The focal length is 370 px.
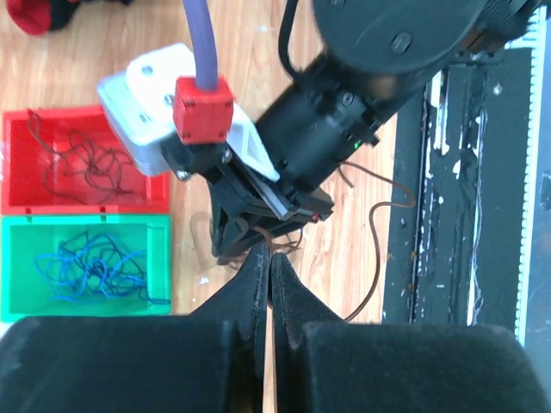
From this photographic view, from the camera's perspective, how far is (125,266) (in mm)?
477

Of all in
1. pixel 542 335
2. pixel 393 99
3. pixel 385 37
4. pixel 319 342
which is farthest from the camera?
pixel 542 335

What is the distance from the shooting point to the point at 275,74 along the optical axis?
0.48 m

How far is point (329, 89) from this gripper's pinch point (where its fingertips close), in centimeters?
10.5

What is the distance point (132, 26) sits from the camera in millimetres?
492

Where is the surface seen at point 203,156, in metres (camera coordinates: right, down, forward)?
(-0.034, -0.024, 0.174)

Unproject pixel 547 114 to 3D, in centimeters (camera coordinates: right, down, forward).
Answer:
(32.7, -11.0, 44.6)

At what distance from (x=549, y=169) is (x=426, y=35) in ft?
1.32

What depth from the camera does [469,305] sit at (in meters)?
0.45

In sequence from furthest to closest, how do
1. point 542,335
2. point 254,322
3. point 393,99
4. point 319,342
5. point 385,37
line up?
1. point 542,335
2. point 393,99
3. point 385,37
4. point 254,322
5. point 319,342

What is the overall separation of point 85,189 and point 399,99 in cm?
43.0

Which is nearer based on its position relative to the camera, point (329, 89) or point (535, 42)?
point (329, 89)

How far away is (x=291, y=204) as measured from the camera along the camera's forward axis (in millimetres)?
209

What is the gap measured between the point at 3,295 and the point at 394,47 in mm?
467

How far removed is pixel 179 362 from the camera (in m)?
0.03

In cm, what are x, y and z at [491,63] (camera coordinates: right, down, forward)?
(26.2, -17.4, 45.1)

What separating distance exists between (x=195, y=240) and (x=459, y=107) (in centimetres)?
36.7

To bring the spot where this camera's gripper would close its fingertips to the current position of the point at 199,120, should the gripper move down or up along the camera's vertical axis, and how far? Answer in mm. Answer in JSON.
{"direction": "up", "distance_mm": 56}

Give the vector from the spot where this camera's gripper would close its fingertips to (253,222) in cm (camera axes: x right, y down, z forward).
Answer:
(-1.2, -1.0, 8.9)

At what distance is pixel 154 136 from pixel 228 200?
0.201ft

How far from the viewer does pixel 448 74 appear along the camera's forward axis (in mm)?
460

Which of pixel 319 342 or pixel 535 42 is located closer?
pixel 319 342

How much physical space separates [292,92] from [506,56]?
1.237ft

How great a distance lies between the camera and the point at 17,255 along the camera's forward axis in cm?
42.1

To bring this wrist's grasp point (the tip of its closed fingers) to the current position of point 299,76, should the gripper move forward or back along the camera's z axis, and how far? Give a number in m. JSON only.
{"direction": "forward", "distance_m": 0.066}

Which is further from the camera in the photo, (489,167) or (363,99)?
(489,167)

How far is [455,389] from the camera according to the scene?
1.22 inches
